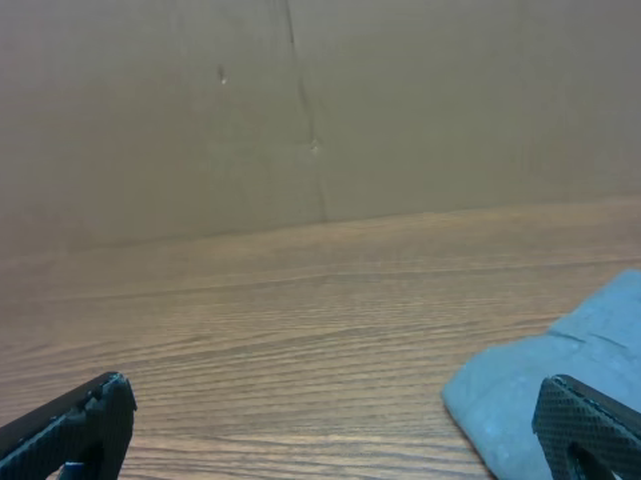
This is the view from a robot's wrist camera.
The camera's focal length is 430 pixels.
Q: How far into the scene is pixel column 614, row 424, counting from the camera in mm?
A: 68 millimeters
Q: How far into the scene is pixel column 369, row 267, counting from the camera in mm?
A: 507 millimeters
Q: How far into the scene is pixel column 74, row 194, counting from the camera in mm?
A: 678 millimeters
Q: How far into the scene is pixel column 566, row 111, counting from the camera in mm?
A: 534 millimeters
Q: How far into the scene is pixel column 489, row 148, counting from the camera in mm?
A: 565 millimeters
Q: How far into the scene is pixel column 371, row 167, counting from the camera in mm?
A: 598 millimeters
